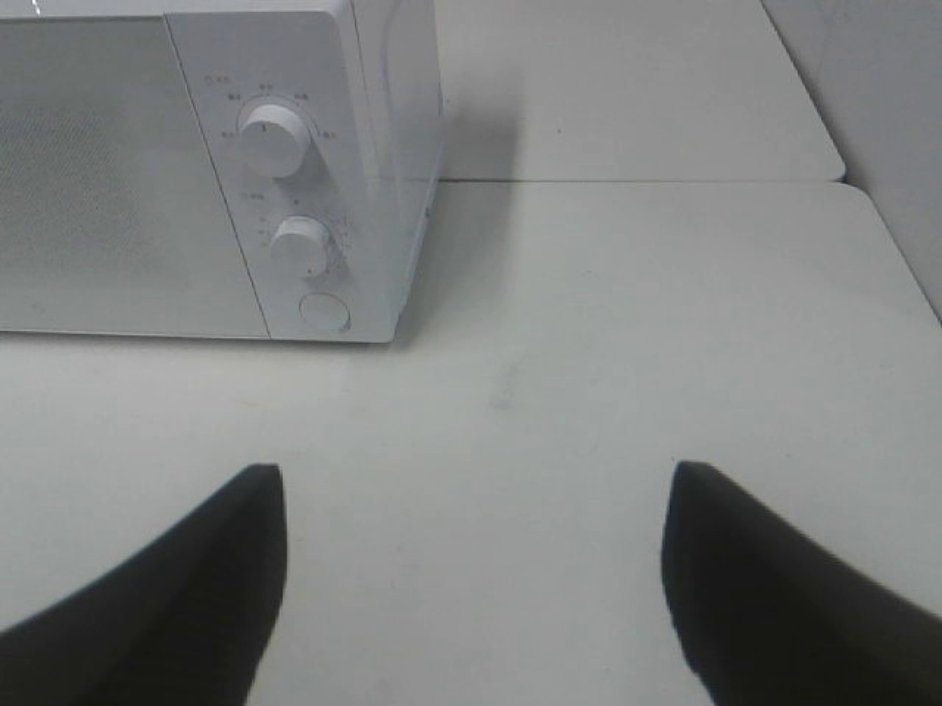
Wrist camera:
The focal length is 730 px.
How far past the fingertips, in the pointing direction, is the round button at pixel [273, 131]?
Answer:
Estimated 12.6 in.
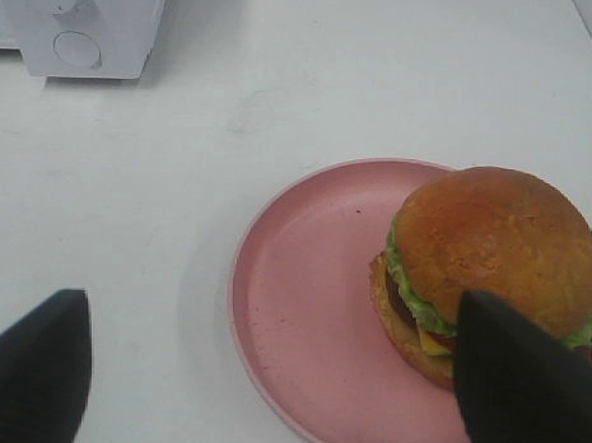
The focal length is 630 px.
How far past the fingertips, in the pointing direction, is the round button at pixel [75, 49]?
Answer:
Estimated 16.0 in.
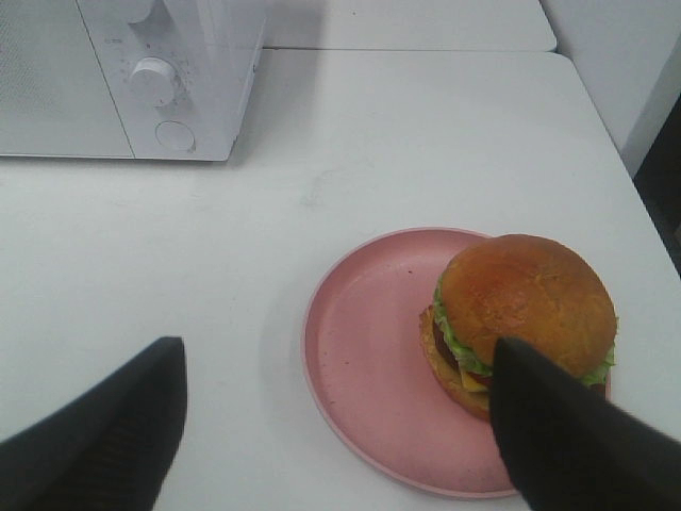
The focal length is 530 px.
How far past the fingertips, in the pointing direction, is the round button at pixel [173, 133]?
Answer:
Estimated 16.0 in.
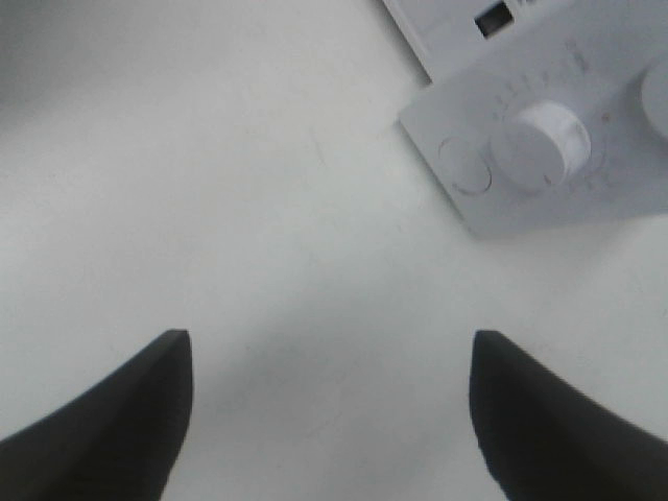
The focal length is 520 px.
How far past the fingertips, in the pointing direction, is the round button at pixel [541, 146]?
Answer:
Estimated 4.3 in.
